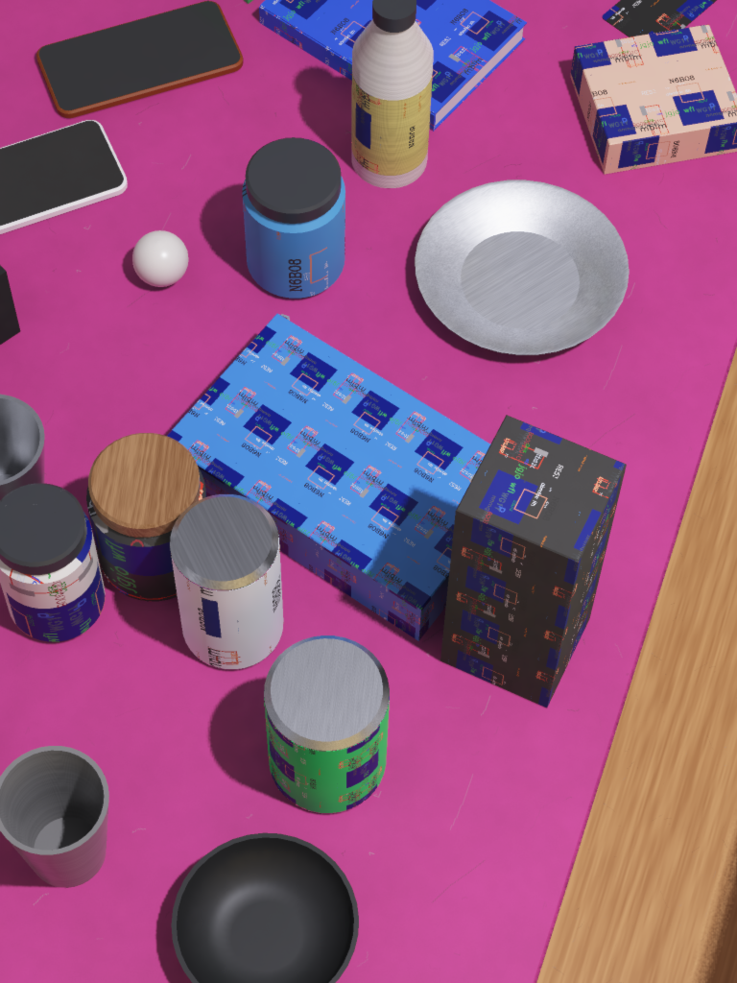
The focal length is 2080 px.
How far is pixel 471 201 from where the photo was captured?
1515 millimetres

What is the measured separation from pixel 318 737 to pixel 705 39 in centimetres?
66.7

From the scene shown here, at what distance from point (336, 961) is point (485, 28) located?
735 mm

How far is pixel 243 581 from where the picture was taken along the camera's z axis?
4.087 feet

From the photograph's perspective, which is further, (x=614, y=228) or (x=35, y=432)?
(x=614, y=228)

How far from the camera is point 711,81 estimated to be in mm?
1550

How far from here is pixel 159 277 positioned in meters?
1.471

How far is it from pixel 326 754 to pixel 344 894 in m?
0.097

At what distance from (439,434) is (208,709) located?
237 millimetres

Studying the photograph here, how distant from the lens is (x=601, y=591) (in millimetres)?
1380

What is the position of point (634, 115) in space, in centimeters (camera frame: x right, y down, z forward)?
(19.6, -27.6, 153.3)

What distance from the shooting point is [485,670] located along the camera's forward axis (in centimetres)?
133.3

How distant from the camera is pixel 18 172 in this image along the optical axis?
1535 mm

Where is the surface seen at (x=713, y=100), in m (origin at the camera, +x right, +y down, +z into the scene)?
(0.255, -0.289, 1.541)

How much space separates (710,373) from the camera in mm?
1465

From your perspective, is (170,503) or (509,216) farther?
(509,216)

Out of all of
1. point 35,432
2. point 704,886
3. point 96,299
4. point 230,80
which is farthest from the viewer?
point 704,886
